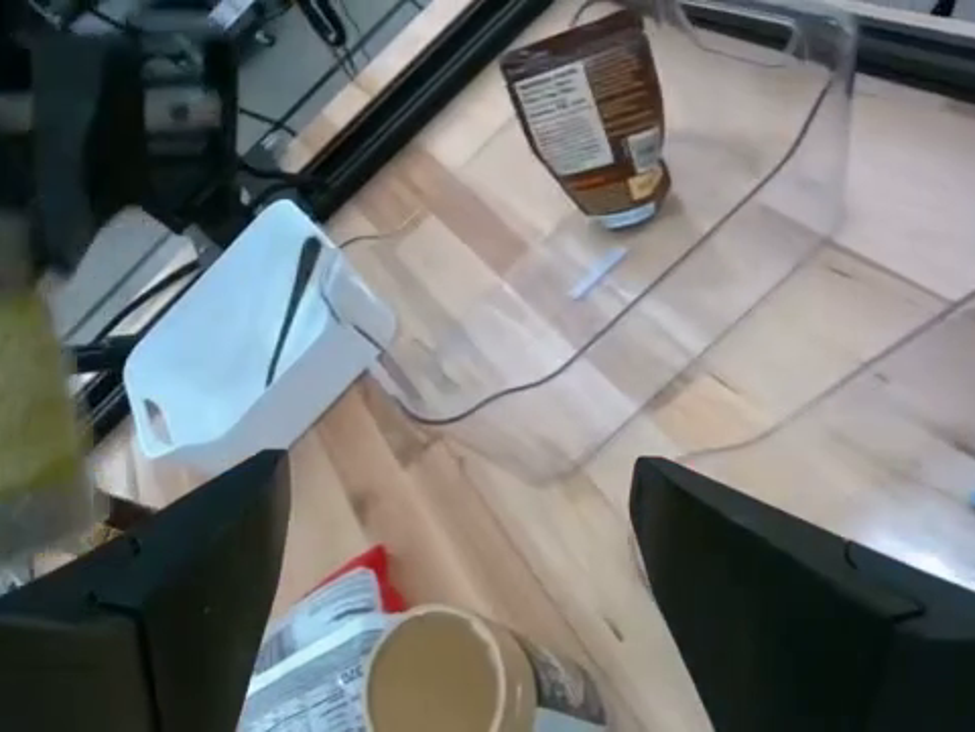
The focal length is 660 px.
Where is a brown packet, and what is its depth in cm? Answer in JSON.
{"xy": [579, 74], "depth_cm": 35.1}
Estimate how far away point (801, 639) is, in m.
0.068
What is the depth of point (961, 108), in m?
0.335
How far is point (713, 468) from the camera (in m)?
0.320
